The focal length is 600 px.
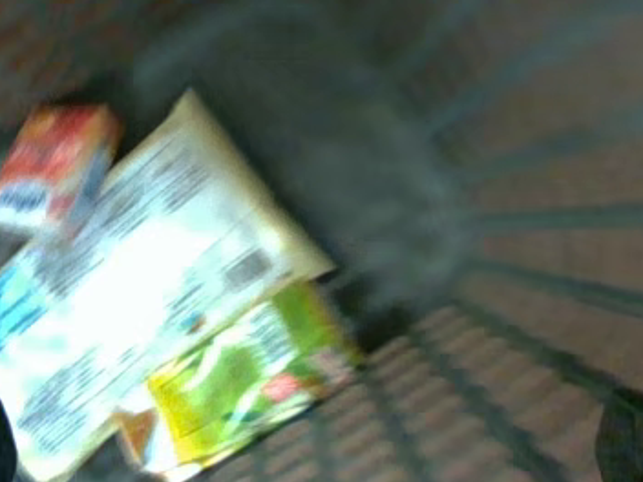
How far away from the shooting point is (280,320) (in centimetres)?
32.2

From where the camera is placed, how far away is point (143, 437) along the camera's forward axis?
0.323m

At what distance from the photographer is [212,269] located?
13.18 inches

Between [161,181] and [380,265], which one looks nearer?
[161,181]

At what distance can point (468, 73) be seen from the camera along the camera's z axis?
0.270 metres

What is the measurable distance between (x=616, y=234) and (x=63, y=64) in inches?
11.29

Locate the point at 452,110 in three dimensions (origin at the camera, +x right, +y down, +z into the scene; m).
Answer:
(0.067, -0.067, 0.303)

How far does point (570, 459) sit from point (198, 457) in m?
0.199

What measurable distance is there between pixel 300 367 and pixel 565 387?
0.139 m

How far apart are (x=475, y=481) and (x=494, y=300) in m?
0.127

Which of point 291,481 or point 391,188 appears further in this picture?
point 391,188

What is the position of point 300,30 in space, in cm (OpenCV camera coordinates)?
(-1.3, -13.1, 36.4)

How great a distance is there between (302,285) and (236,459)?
10.0 centimetres

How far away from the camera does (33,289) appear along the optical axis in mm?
317

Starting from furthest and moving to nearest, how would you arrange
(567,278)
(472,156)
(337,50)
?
1. (337,50)
2. (472,156)
3. (567,278)

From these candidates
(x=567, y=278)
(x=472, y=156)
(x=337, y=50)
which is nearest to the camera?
(x=567, y=278)

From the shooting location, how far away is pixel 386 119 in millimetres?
366

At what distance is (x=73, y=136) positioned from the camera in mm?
322

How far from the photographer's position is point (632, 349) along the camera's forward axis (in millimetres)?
203

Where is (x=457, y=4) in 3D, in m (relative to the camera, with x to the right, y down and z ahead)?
(0.057, -0.099, 0.246)

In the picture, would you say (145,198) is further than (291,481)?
Yes

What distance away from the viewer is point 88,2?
284 millimetres

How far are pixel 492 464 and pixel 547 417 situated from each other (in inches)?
1.00
